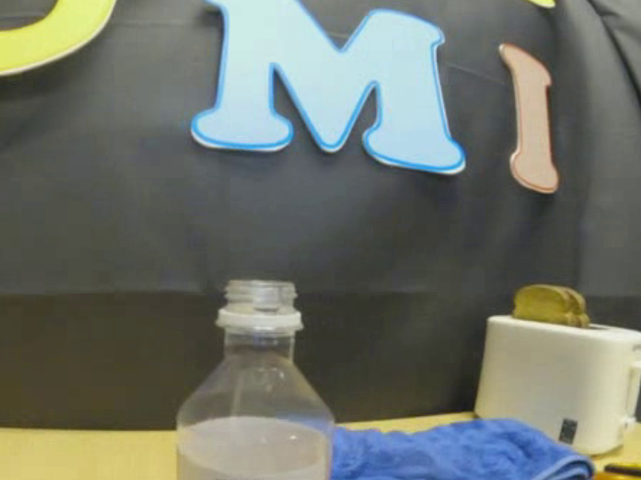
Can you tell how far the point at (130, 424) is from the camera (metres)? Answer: Approximately 0.456 metres.
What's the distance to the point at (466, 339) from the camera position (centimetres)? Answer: The point at (466, 339) sits about 63.6 centimetres away.
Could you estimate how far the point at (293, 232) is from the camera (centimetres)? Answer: Estimated at 55.0 centimetres.
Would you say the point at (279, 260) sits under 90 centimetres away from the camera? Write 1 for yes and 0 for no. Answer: 1
